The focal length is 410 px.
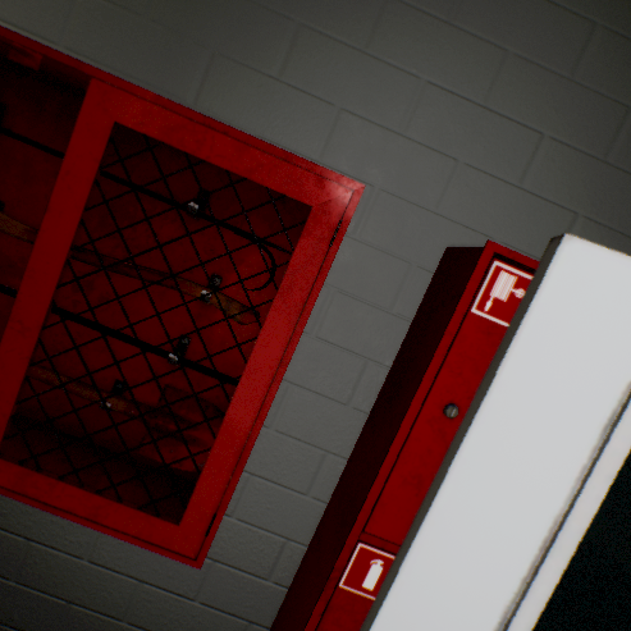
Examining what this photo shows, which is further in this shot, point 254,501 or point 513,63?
point 254,501

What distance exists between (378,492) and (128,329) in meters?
0.86

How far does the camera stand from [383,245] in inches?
49.5

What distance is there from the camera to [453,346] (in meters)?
1.02

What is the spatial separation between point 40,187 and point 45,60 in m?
0.39

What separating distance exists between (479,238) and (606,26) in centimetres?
69

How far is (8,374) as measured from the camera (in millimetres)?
960

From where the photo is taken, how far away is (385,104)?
1.19 meters

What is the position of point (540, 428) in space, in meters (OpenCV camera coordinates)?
(0.36, 0.18, 0.68)

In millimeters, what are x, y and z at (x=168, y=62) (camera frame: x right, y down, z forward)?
(-429, -737, 1133)

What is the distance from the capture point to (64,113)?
1132 millimetres

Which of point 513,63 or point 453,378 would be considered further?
point 513,63

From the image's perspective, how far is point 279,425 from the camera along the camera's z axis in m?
1.34

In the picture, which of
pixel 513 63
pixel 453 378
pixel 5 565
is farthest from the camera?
pixel 5 565

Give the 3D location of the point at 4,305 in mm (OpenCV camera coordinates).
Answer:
(-959, -34, 1216)

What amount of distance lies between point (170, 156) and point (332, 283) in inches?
24.1

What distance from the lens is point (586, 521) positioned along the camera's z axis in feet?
2.18

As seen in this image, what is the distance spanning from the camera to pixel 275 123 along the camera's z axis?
118cm

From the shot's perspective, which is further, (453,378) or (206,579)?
(206,579)

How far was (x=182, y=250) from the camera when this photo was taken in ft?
3.99

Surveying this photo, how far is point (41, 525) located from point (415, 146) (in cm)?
171

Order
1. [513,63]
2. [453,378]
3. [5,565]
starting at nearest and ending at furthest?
[453,378] → [513,63] → [5,565]

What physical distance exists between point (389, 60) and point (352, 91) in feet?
0.45
